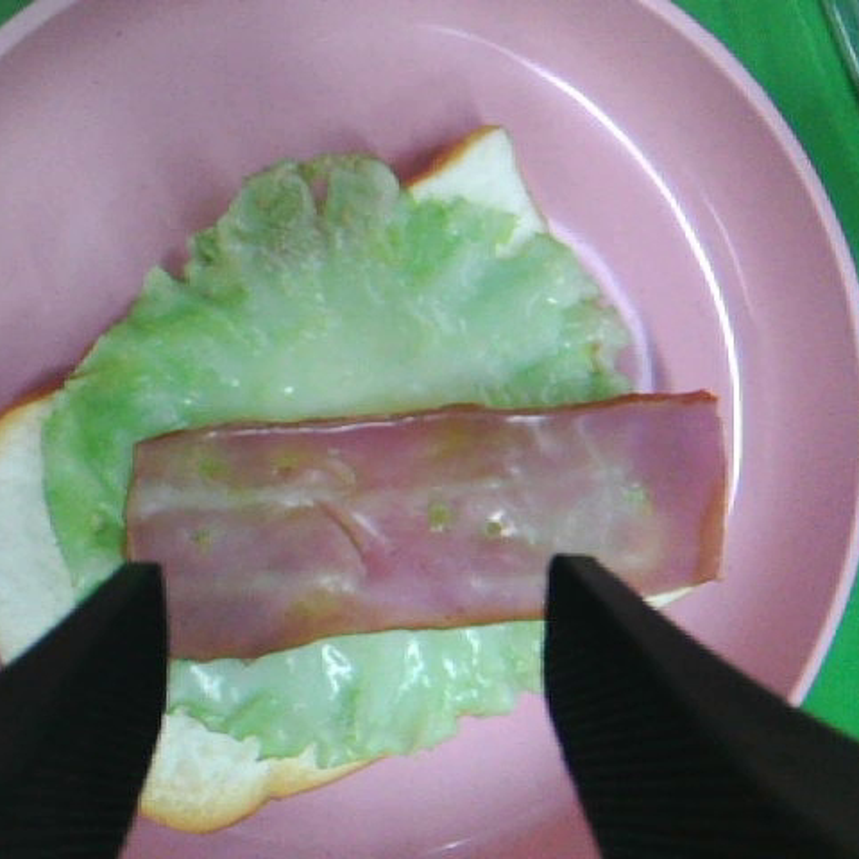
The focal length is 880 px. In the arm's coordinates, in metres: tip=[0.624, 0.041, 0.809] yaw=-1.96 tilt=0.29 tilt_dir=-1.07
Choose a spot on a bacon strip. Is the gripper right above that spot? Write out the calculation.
Bacon strip: pixel (294, 535)
Spot straight below the gripper: (299, 522)
Gap right in the picture ≈ -0.001 m
Gap up in the picture ≈ -0.003 m
Picture right, in the arm's axes = (cos(yaw), sin(yaw)) = (cos(-1.96), sin(-1.96)) = (-0.379, -0.925)
Picture up, in the arm's axes = (-sin(yaw), cos(yaw)) = (0.925, -0.379)
Move = gap right × picture right + gap up × picture up = -0.001 × (-0.379, -0.925) + (-0.003) × (0.925, -0.379) = (-0.002, 0.002) m
Goal = tip + move = (0.624, 0.041) + (-0.002, 0.002) = (0.622, 0.043) m
Distance to move = √((-0.002)² + 0.002²) = 0.003 m
Lined up (within 0.02 m)? 0.003 < 0.02, so yes
